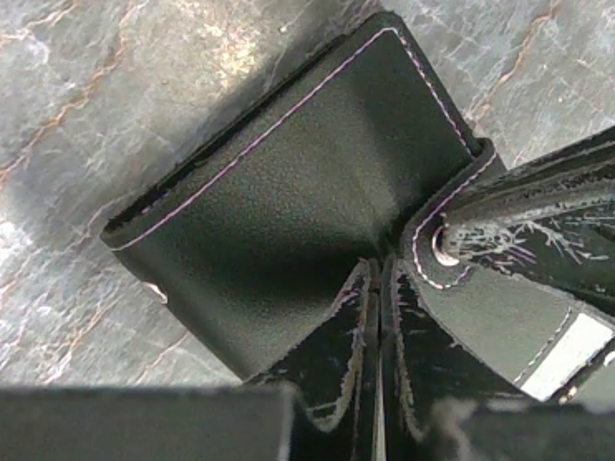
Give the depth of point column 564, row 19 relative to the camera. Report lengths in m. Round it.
about 0.18 m
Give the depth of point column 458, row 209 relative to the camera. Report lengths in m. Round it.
about 0.14 m
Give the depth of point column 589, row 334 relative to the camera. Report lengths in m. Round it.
about 0.21 m
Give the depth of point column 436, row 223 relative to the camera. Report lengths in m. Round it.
about 0.16 m
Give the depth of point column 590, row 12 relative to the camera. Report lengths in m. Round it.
about 0.18 m
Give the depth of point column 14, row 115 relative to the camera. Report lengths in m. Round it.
about 0.13 m
